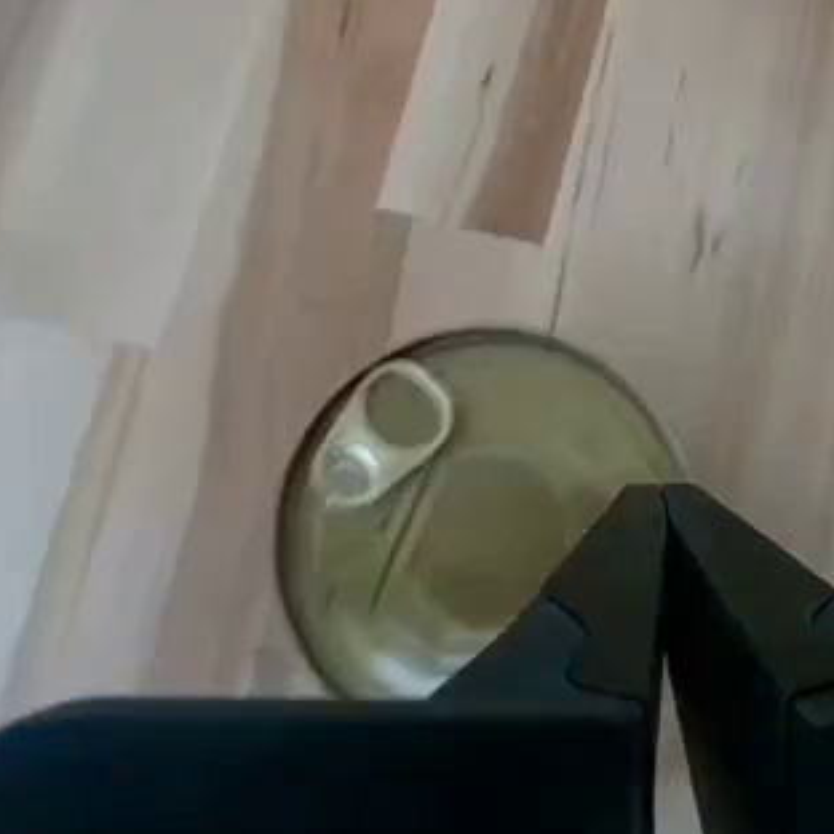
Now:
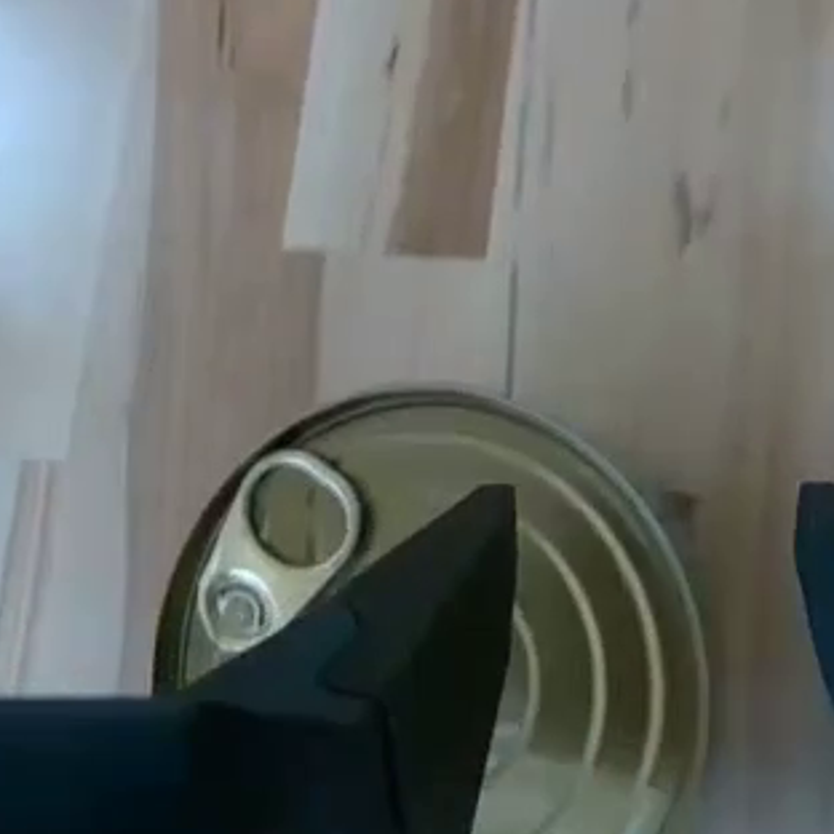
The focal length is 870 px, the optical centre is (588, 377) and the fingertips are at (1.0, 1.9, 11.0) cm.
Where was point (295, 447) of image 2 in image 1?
[408, 359]
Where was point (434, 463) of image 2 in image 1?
[515, 386]
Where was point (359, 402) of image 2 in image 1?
[457, 333]
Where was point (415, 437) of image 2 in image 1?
[502, 366]
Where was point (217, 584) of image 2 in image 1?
[332, 454]
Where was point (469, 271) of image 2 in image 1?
[528, 250]
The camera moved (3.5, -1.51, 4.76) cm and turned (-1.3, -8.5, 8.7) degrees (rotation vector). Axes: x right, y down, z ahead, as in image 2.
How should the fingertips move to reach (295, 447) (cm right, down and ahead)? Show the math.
Match in image 1: (408, 359)
Lens distortion: small
With the camera's turn undone = (408, 359) rotated by (1.3, 8.5, -8.7) degrees = (537, 357)
Shift in x = 537 - 295 = 242 px
Pixels from centre = 537 - 588 = -51 px
Depth = (focal length * move right - pixels from centre * move ahead) / shift = (870 * 3.5 - (-51) * 4.76) / 242 = (3045 - (-242.76)) / 242 = 3287.76 / 242 = 13.6 cm
Right of the camera = (x - centre x) * depth / focal length = (295 - 588) * 13.6 / 870 = -4.6 cm
Down from the camera = (y - centre y) * depth / focal length = (447 - 377) * 13.6 / 870 = 1.1 cm
From the fingertips = (right, down, depth) - fingertips = (-4.6, 1.1, 13.6) - (1.0, 1.9, 11.0) = (-5.6, -0.8, 2.6) cm
Would the fingertips close on that exact spot? no
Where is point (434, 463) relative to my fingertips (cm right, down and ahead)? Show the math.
Match in image 1: (515, 386)
Lens distortion: small
With the camera's turn undone = (515, 386) rotated by (1.3, 8.5, -8.7) degrees = (645, 367)
Shift in x = 645 - 434 = 211 px
Pixels from centre = 645 - 588 = 57 px
Depth = (focal length * move right - pixels from centre * move ahead) / shift = (870 * 3.5 - 57 * 4.76) / 211 = (3045 - 271.32) / 211 = 2773.68 / 211 = 13.1 cm
Right of the camera = (x - centre x) * depth / focal length = (434 - 588) * 13.1 / 870 = -2.3 cm
Down from the camera = (y - centre y) * depth / focal length = (463 - 377) * 13.1 / 870 = 1.3 cm
From the fingertips = (right, down, depth) - fingertips = (-2.3, 1.3, 13.1) - (1.0, 1.9, 11.0) = (-3.3, -0.6, 2.1) cm
Would the fingertips close on that exact spot? no
